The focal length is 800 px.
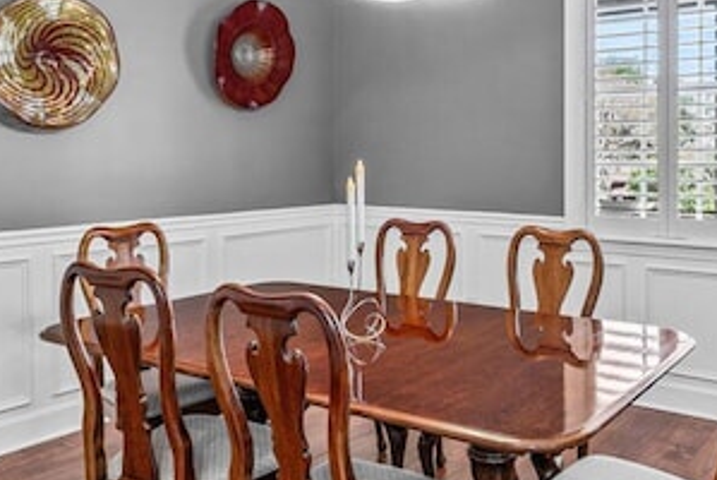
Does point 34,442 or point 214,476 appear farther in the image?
point 34,442

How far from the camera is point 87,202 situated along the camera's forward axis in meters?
3.84

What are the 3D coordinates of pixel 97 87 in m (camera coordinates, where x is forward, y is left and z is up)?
(3.72, 1.19, 0.71)

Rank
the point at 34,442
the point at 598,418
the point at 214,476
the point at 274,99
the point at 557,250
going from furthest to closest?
the point at 274,99, the point at 34,442, the point at 557,250, the point at 214,476, the point at 598,418

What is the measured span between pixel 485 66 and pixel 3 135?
247cm

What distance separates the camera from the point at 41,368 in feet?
12.2

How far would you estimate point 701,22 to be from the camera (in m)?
3.62

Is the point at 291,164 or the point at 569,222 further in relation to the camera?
the point at 291,164

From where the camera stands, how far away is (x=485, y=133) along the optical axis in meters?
4.47

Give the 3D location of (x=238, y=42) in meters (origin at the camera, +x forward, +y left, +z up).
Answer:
(4.38, 0.66, 1.10)

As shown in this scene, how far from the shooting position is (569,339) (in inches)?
97.2

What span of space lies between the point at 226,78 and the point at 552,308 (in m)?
2.29

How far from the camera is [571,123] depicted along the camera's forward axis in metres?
4.08

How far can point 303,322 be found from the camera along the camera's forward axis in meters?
2.75

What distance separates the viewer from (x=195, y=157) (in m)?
4.31

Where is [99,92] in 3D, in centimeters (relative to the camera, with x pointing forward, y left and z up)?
(373, 118, 69)

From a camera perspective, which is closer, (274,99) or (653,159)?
(653,159)

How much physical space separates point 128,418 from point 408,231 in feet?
5.04

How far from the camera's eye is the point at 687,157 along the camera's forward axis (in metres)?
3.74

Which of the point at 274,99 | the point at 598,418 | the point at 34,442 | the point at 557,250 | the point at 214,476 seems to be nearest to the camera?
the point at 598,418

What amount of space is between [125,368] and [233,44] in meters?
2.67

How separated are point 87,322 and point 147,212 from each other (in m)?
1.49

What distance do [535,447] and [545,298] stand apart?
4.73 ft
